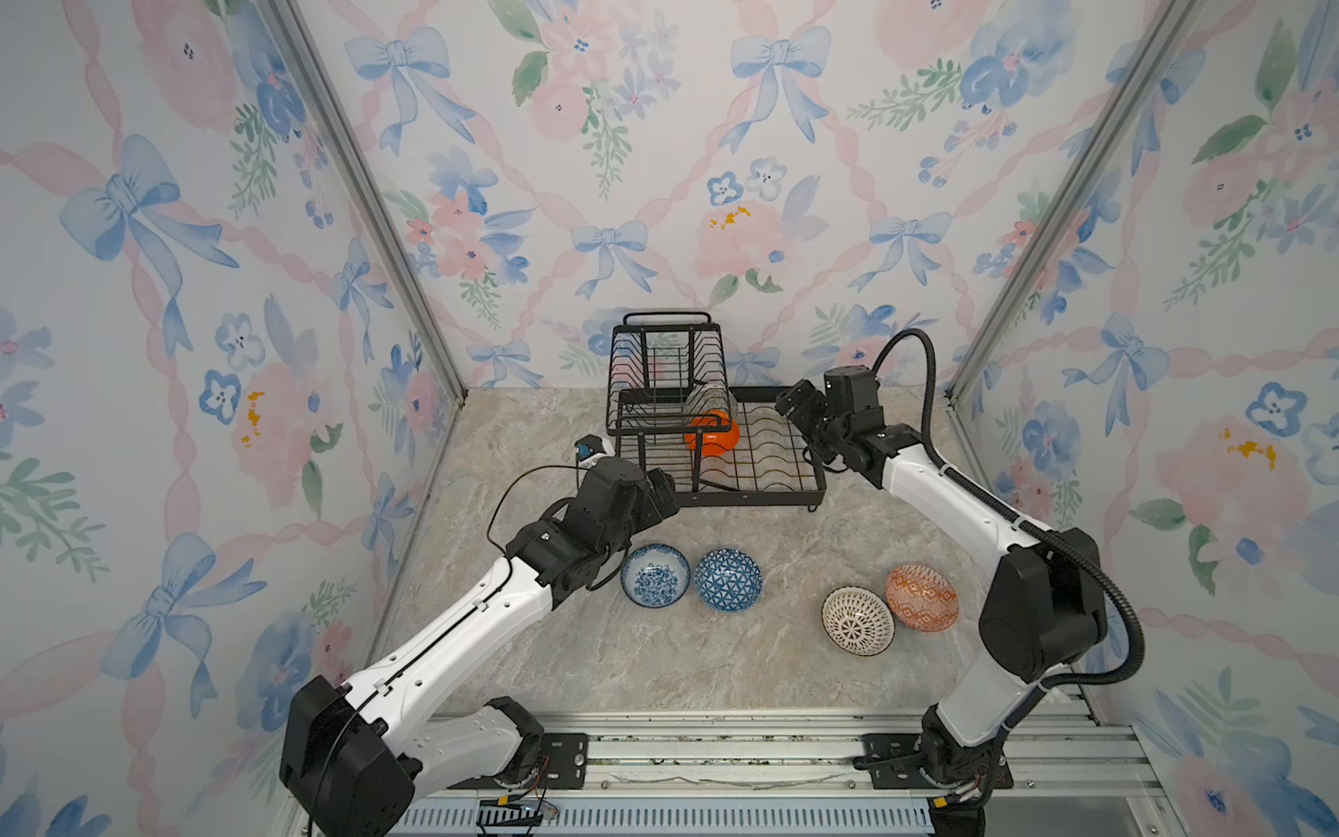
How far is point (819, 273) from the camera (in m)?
1.027
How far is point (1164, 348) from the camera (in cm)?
73.0
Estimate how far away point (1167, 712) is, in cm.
72.7
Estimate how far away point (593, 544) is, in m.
0.574
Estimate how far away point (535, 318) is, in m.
1.109
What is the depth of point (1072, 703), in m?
0.818
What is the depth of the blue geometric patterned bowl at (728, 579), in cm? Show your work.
True span ≈ 10.9 cm
Endpoints: (714, 550), (743, 608)
Apparent span = sqrt((743 - 714)^2 + (608 - 550)^2) = 65 px
Focal length ≈ 520 px
Distance = focal length * true span / apparent span = 520 * 10.9 / 65 = 87.2 cm
